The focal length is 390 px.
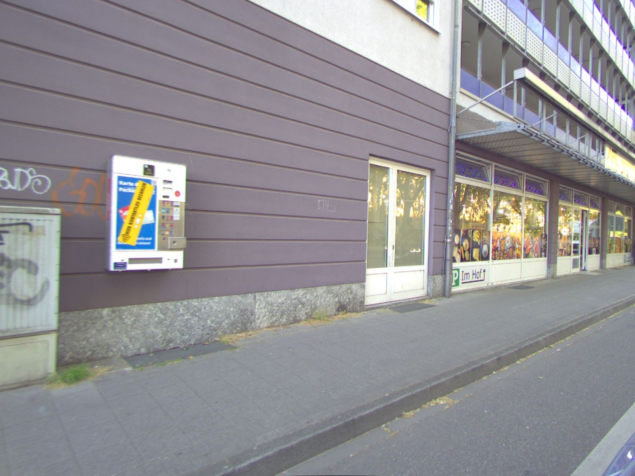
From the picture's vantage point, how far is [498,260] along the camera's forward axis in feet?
31.8

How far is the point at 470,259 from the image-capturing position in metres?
8.75

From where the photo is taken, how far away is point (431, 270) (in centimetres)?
768

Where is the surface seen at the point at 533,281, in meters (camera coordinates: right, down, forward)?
(6.03, 1.17, 10.71)

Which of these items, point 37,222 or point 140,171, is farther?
point 140,171

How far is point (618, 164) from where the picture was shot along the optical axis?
12.1m

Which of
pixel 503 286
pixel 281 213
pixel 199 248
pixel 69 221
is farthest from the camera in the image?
pixel 503 286

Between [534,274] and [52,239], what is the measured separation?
11645 millimetres

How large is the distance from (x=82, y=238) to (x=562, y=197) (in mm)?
13754

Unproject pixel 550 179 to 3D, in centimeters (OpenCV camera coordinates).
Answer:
(734, -175, 1203)

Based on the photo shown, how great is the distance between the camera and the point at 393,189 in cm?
687

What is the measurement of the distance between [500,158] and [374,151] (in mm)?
4637

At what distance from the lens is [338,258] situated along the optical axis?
233 inches

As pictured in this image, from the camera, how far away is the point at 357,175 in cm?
613

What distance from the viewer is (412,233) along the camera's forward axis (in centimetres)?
737

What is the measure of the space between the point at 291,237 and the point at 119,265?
2215 millimetres

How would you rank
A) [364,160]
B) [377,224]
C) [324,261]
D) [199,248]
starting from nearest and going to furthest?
[199,248]
[324,261]
[364,160]
[377,224]

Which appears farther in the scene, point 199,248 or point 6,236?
point 199,248

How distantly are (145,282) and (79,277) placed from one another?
1.92ft

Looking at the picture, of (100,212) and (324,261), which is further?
(324,261)

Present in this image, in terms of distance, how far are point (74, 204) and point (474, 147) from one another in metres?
7.68

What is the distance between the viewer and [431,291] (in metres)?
7.63

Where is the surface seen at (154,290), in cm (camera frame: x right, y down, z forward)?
(-168, 53, 417)
